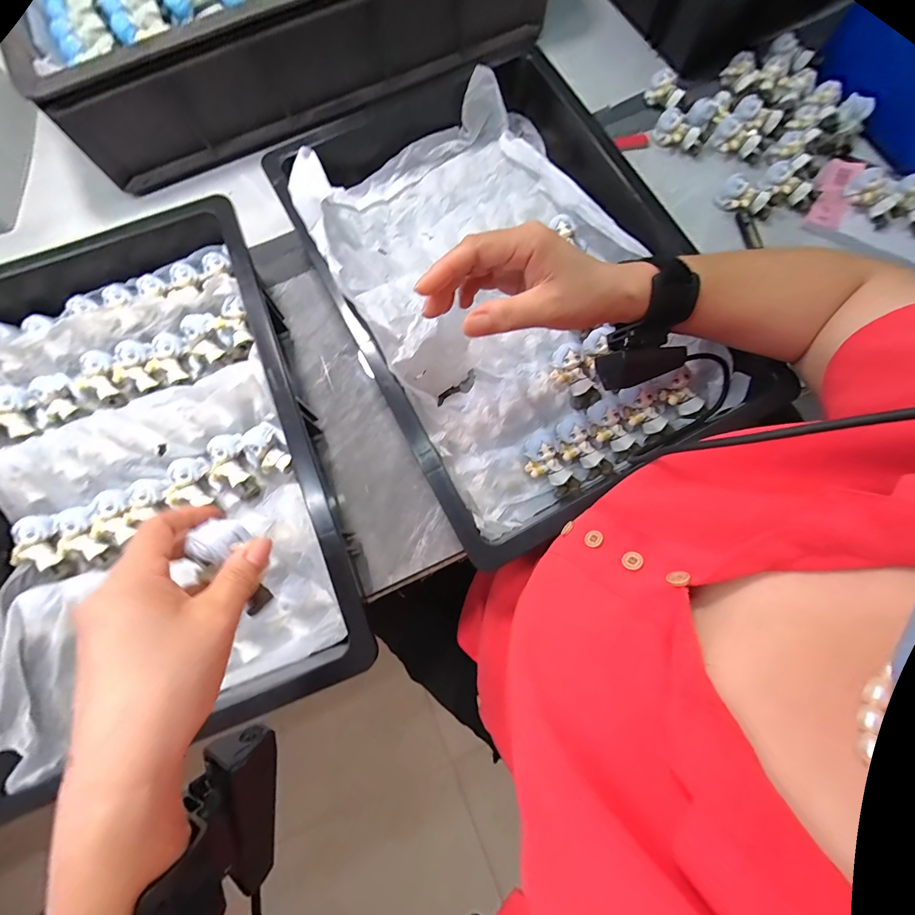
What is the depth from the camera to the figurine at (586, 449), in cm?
36.6
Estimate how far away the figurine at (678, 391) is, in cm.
37.4
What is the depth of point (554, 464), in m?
0.353
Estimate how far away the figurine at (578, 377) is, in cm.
39.1
